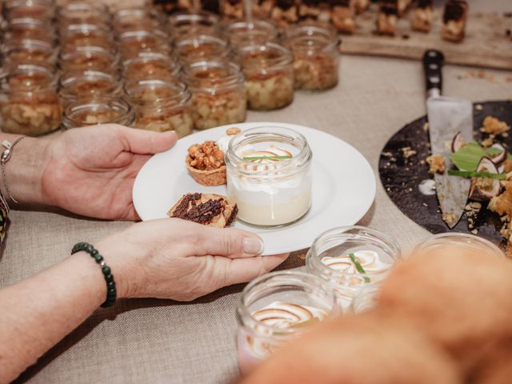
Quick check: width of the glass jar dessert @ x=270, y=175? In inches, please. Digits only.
2.9
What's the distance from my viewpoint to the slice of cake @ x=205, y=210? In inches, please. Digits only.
30.6
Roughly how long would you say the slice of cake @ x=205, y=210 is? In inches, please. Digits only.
2.2
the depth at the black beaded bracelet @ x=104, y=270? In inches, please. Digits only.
27.2
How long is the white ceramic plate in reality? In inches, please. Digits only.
8.6
